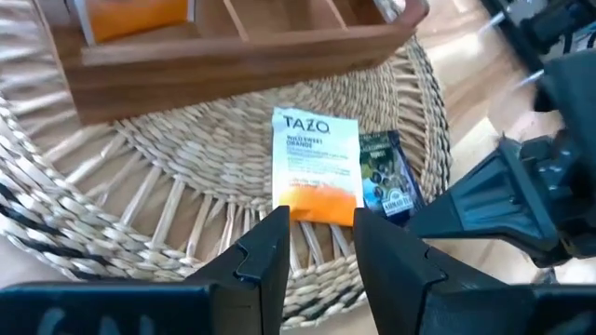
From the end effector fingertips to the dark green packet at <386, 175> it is 135 mm.
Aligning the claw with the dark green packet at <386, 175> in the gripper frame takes 55 mm right and 28 mm down.
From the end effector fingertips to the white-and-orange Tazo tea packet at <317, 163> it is 97 mm.
